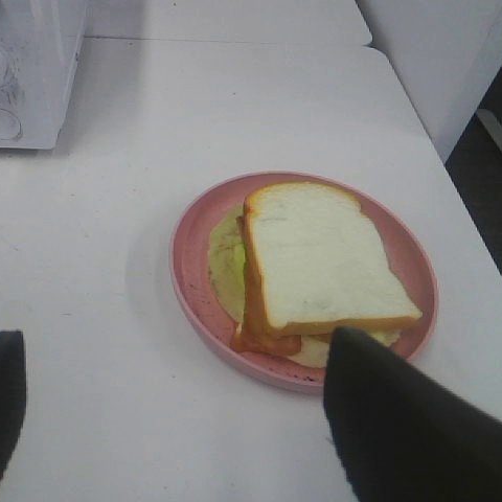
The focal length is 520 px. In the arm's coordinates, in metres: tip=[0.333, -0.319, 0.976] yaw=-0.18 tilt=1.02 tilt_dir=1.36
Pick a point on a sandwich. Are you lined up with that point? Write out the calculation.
Sandwich: at (318, 272)
Going straight down, the gripper lands: below the image
Error right in the image ≈ 0.118 m
Error up in the image ≈ 0.157 m
Image right, in the arm's axes = (cos(yaw), sin(yaw)) = (cos(-0.18), sin(-0.18)) = (0.984, -0.179)
Image up, in the arm's axes = (-sin(yaw), cos(yaw)) = (0.179, 0.984)
Move = error right * image right + error up * image up = 0.118 * (0.984, -0.179) + 0.157 * (0.179, 0.984) = (0.144, 0.133) m
Target = tip + move = (0.333, -0.319) + (0.144, 0.133) = (0.477, -0.186) m
Distance to move = sqrt(0.144^2 + 0.133^2) = 0.196 m
Lined up (within 0.02 m)? 0.196 >= 0.02, so no
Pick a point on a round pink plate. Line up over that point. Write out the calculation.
Round pink plate: at (192, 267)
Going straight down, the gripper lands: below the image
Error right in the image ≈ 0.032 m
Error up in the image ≈ 0.189 m
Image right, in the arm's axes = (cos(yaw), sin(yaw)) = (cos(-0.18), sin(-0.18)) = (0.984, -0.179)
Image up, in the arm's axes = (-sin(yaw), cos(yaw)) = (0.179, 0.984)
Move = error right * image right + error up * image up = 0.032 * (0.984, -0.179) + 0.189 * (0.179, 0.984) = (0.065, 0.180) m
Target = tip + move = (0.333, -0.319) + (0.065, 0.180) = (0.398, -0.139) m
Distance to move = sqrt(0.065^2 + 0.180^2) = 0.191 m
Lined up to begin with (within 0.02 m)? 0.191 >= 0.02, so no
